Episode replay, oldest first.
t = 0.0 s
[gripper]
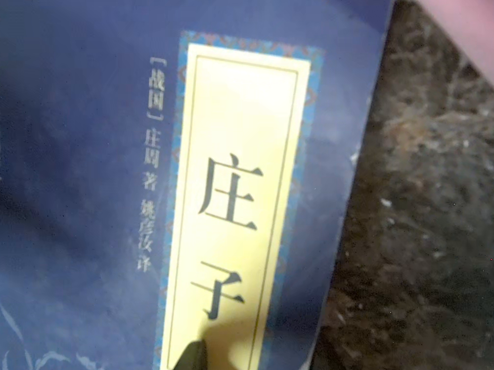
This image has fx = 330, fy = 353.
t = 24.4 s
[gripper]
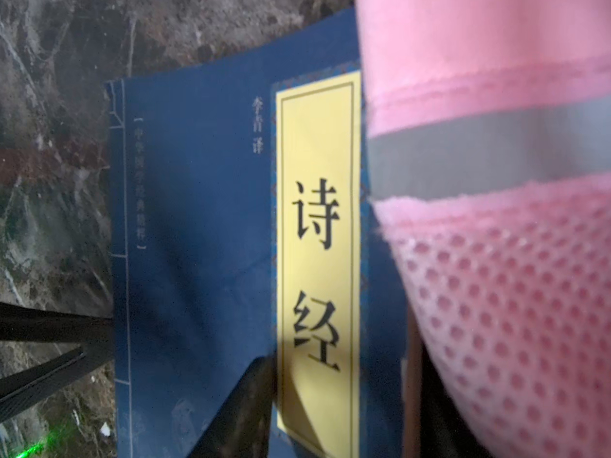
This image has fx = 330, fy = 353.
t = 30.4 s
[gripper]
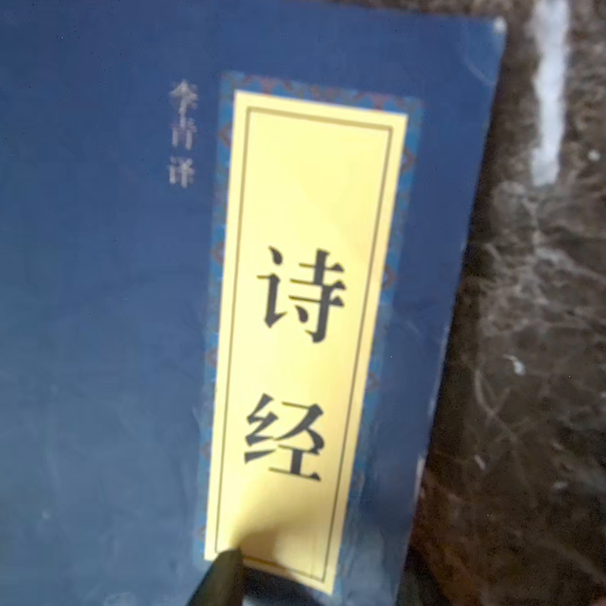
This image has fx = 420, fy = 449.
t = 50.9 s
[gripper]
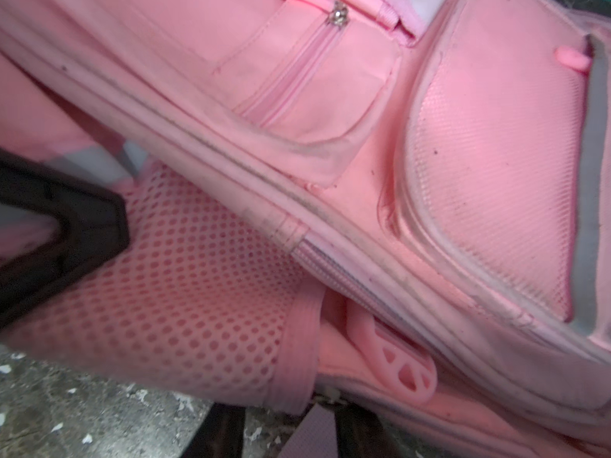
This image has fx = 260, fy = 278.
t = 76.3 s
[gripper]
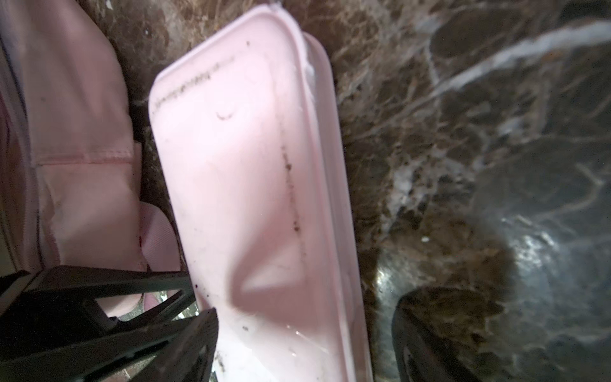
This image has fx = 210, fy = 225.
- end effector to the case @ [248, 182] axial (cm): 1.5
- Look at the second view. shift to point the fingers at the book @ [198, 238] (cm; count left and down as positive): [4.8, -2.0]
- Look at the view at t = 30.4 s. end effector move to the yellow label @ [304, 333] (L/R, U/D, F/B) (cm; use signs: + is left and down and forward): [0.1, -5.0, 1.2]
